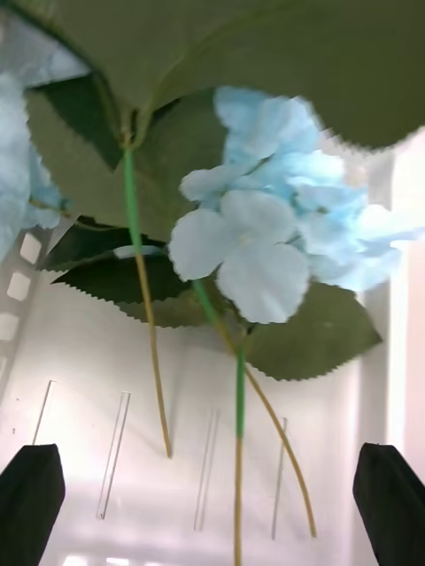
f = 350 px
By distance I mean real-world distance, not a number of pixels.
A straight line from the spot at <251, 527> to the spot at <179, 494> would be 5.0 centimeters long.
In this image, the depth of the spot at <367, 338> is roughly 25.2 centimeters.
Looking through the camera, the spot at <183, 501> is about 21.4 centimeters away.
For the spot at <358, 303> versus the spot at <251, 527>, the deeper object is the spot at <358, 303>.
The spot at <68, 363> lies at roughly 22.3 centimeters from the camera.
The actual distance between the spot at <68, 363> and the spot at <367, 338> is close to 20.8 centimeters.
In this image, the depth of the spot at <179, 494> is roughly 21.4 centimeters.
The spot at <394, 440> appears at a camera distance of 22.7 centimeters.
